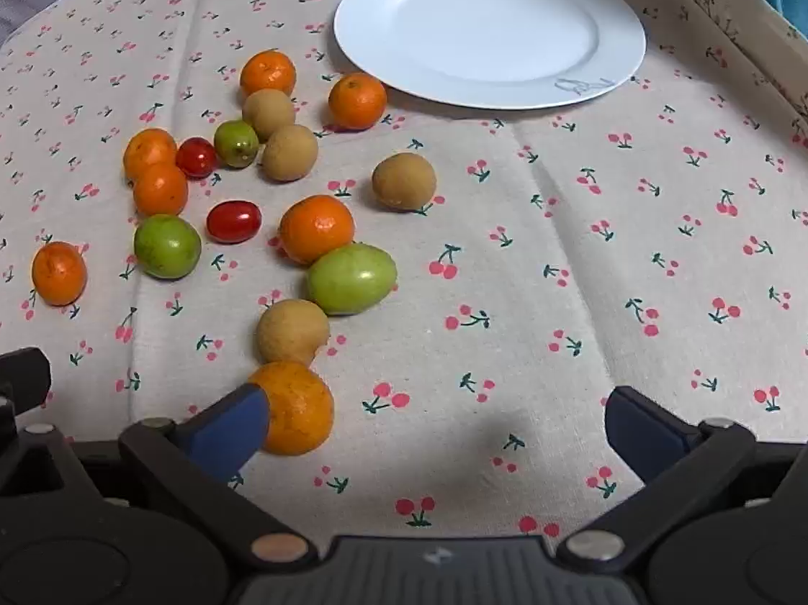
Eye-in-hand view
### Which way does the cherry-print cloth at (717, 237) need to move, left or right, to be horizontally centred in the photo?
left

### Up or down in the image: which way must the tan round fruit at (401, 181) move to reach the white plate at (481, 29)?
up

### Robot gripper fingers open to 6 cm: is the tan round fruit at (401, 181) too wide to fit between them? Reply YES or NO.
NO

